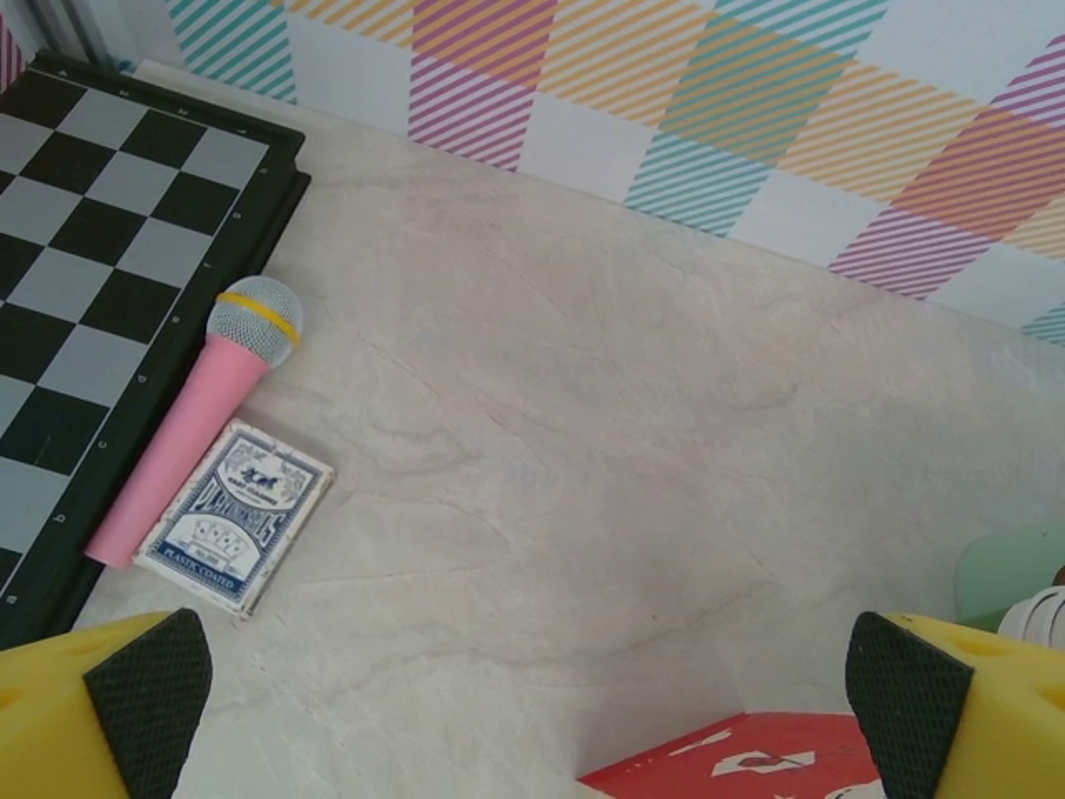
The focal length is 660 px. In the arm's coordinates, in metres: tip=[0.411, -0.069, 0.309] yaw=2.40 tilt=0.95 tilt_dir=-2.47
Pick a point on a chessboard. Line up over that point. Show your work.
Chessboard: at (100, 218)
Where the gripper would land: (408, 713)
Offset right in the picture ≈ -0.204 m
Offset up in the picture ≈ 0.263 m
Picture right, in the arm's axes = (cos(yaw), sin(yaw)) = (cos(2.40), sin(2.40)) = (-0.737, 0.675)
Picture up, in the arm's axes = (-sin(yaw), cos(yaw)) = (-0.675, -0.737)
Move = offset right × picture right + offset up × picture up = -0.204 × (-0.737, 0.675) + 0.263 × (-0.675, -0.737) = (-0.027, -0.332) m
New position = tip + move = (0.411, -0.069) + (-0.027, -0.332) = (0.384, -0.401) m
Length of the move = √((-0.027)² + (-0.332)²) = 0.333 m
Lined up before the move (within 0.02 m)? 0.333 ≥ 0.02, so no
